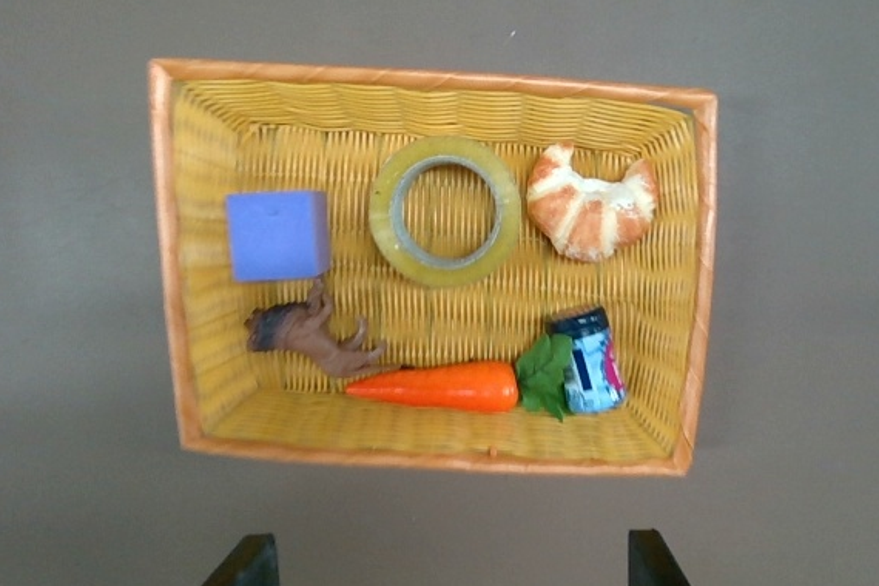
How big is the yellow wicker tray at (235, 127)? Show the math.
True size ≈ 39.1 cm
Edge pixels: (162, 257), (711, 282)
Apparent size = sqrt((711 - 162)^2 + (282 - 257)^2) = 550 px
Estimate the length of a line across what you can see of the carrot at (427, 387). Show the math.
True size ≈ 14.0 cm
Edge pixels: (347, 387), (517, 387)
Apparent size = 517 - 347 = 170 px
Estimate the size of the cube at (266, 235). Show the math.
True size ≈ 6.8 cm
Edge pixels: (231, 238), (328, 231)
Apparent size = sqrt((328 - 231)^2 + (238 - 231)^2) = 97 px
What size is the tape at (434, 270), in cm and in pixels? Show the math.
True size ≈ 10.9 cm
Edge pixels: (369, 211), (520, 211)
Apparent size = 520 - 369 = 151 px
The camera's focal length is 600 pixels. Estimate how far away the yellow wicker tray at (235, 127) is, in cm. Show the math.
Depth = focal length * true size / apparent size = 600 * 39.1 / 550 = 42.7 cm
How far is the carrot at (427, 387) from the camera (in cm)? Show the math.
Depth = focal length * true size / apparent size = 600 * 14.0 / 170 = 49.4 cm
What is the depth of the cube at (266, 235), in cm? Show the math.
Depth = focal length * true size / apparent size = 600 * 6.8 / 97 = 42.1 cm
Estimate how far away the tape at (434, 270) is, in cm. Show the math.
Depth = focal length * true size / apparent size = 600 * 10.9 / 151 = 43.3 cm
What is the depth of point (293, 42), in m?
0.464
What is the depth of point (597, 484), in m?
0.524
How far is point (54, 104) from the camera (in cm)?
47.0
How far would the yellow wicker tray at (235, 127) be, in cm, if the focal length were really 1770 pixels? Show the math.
Depth = focal length * true size / apparent size = 1770 * 39.1 / 550 = 125.8 cm
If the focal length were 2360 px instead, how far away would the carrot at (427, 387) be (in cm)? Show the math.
Depth = focal length * true size / apparent size = 2360 * 14.0 / 170 = 194.4 cm
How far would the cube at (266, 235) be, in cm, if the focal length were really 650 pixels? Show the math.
Depth = focal length * true size / apparent size = 650 * 6.8 / 97 = 45.6 cm
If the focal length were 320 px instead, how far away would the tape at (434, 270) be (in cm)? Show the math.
Depth = focal length * true size / apparent size = 320 * 10.9 / 151 = 23.1 cm
